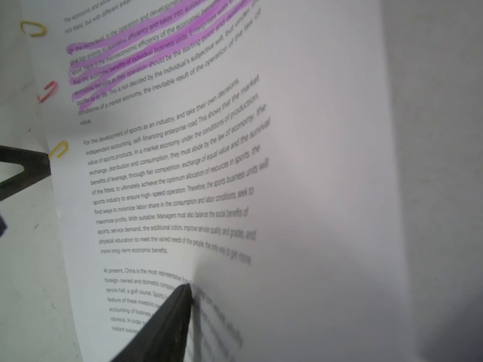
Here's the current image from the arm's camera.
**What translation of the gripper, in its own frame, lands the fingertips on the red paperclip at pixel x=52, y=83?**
Shift 14.4cm left, 8.1cm up and 9.6cm forward.

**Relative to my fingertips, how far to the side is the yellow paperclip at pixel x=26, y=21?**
16.9cm left, approximately.

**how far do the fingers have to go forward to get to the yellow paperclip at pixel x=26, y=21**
12.1cm forward.

